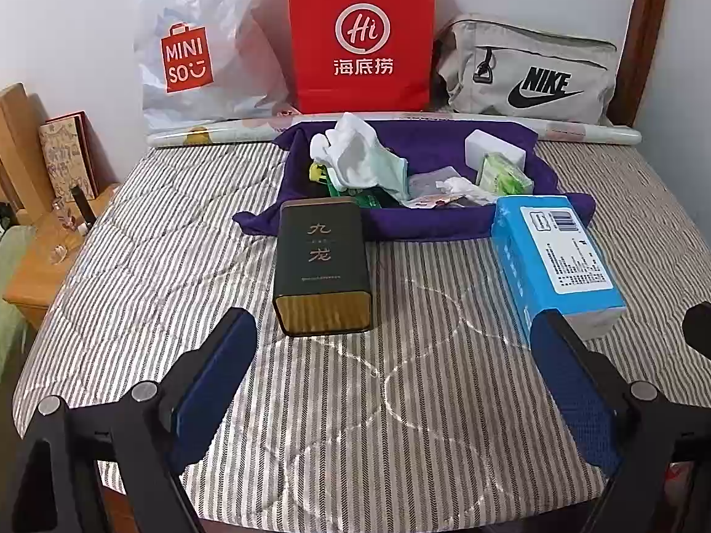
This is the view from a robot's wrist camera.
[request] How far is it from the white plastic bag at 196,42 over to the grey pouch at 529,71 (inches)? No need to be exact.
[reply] approximately 21 in
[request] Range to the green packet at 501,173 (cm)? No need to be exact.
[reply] approximately 44 cm
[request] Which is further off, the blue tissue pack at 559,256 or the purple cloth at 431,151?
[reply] the purple cloth
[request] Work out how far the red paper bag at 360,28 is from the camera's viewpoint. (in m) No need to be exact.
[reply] approximately 0.54 m
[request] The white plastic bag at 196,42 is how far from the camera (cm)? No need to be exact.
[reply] approximately 46 cm
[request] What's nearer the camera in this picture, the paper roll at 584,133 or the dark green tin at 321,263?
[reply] the dark green tin
